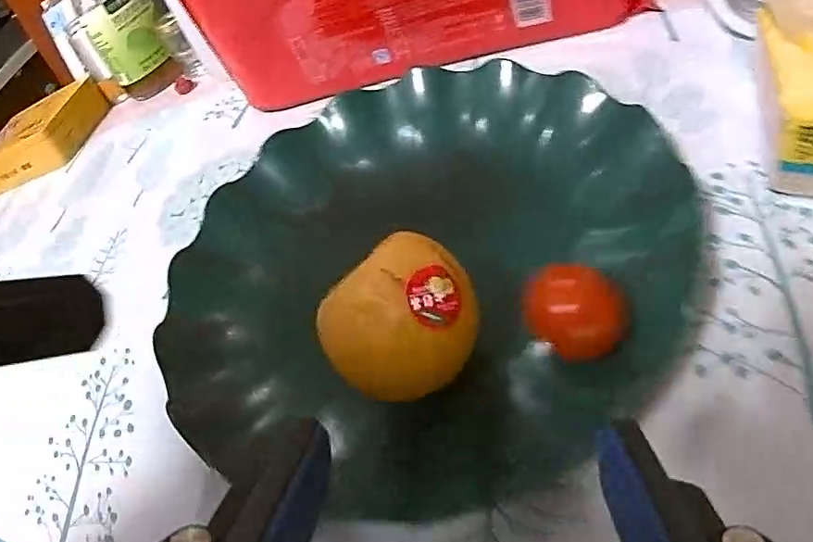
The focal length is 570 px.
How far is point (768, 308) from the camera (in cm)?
19.3
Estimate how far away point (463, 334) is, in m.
0.179
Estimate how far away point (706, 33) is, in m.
0.313
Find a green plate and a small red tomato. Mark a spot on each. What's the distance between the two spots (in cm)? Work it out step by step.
Green plate: at (520, 169), depth ≈ 26.4 cm
Small red tomato: at (572, 307), depth ≈ 18.3 cm
Offset across the image ≈ 6.2 cm
Depth offset = 26.4 - 18.3 = 8.1 cm
Total distance = sqrt(offset across the image^2 + depth offset^2) = sqrt(6.2^2 + 8.1^2) = 10.2 cm
